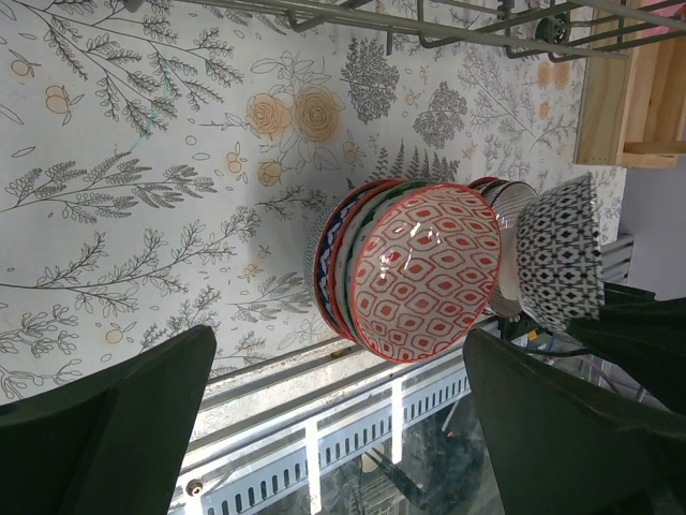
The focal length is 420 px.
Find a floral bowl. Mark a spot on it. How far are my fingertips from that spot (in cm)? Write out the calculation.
Where the fingertips would meet: pixel (335, 315), depth ≈ 14.9 cm
Floral bowl: pixel (424, 276), depth ≈ 31.5 cm
Ahead = object depth - fingertip depth = 31.5 - 14.9 = 16.6 cm
Right of the fingertips ≈ 6.3 cm
Down from the fingertips ≈ -0.9 cm
Distance = √(ahead² + right² + down²) = √(16.6² + 6.3² + (-0.9)²) = 17.8 cm
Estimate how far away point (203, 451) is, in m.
0.305
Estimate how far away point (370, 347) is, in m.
0.250
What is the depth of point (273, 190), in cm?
30.0
